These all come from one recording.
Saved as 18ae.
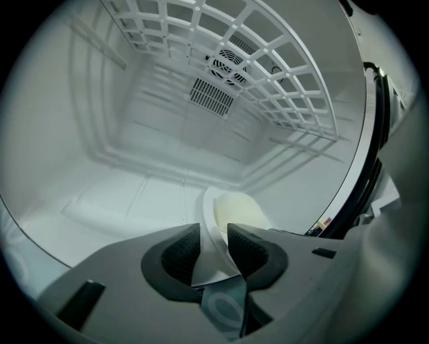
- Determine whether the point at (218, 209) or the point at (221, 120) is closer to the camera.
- the point at (218, 209)
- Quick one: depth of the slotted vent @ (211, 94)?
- roughly 17.6 centimetres
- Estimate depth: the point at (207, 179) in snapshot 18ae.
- roughly 24.5 centimetres
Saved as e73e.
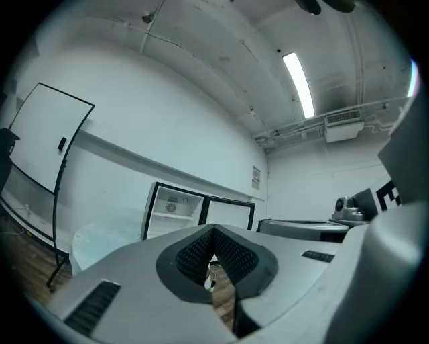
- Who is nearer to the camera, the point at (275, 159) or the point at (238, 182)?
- the point at (238, 182)
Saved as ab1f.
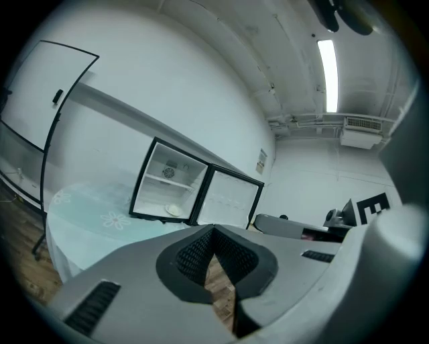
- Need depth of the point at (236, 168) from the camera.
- roughly 173.4 centimetres
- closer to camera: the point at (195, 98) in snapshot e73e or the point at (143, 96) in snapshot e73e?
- the point at (143, 96) in snapshot e73e
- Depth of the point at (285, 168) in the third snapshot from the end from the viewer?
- roughly 18.8 centimetres
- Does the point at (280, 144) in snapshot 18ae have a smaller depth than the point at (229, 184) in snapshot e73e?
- yes
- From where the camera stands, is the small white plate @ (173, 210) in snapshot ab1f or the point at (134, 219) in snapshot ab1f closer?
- the point at (134, 219) in snapshot ab1f
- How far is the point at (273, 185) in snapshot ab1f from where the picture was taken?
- roughly 248.1 centimetres
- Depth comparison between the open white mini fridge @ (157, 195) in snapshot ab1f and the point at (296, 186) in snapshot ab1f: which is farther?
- the point at (296, 186) in snapshot ab1f
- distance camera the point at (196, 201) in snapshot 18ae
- roughly 16.2 centimetres
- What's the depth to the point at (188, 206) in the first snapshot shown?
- roughly 14.6 centimetres
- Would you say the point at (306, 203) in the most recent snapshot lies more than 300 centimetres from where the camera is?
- no
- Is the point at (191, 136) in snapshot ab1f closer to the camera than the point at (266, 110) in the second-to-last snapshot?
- yes
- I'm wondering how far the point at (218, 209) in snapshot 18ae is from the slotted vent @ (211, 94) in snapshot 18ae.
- roughly 21.7 centimetres
